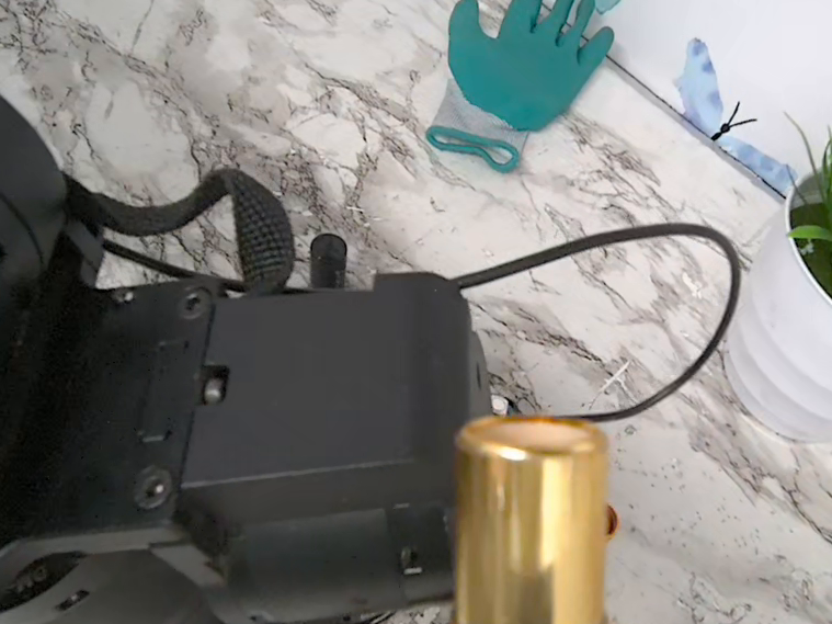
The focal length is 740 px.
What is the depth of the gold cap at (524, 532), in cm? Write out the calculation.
Real size ≈ 1.6 cm
Edge pixels: (456, 532), (606, 534)
Size in the image = √((606 − 456)² + (534 − 532)²) = 150 px
Distance from the camera = focal length × real size ÷ size in the image = 740 × 1.6 ÷ 150 = 7.9 cm
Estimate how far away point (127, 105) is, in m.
0.48
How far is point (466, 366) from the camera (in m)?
0.14
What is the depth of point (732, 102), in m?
0.61
